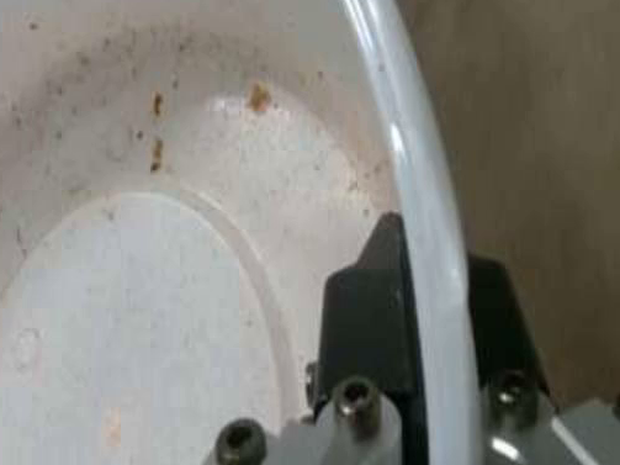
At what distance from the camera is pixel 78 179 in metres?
0.215

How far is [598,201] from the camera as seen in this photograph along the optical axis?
0.919 m

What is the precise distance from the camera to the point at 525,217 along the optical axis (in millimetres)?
996

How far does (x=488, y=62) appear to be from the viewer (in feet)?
3.470

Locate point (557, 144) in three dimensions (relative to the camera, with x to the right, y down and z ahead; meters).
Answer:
(0.410, -0.108, 0.967)

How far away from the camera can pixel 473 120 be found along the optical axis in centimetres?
107.1

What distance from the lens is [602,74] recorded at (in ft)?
3.032

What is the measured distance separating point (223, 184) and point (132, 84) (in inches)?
1.62

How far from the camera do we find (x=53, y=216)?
0.713 ft

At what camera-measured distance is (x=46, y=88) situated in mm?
211

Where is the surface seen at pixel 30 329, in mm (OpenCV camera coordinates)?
(-95, 25, 216)

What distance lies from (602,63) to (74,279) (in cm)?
92.3

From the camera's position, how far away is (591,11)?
3.085 ft

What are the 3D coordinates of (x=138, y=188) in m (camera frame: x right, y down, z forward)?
(-0.057, -0.011, 0.209)

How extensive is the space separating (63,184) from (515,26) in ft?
3.147

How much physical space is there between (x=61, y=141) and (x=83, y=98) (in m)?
0.014
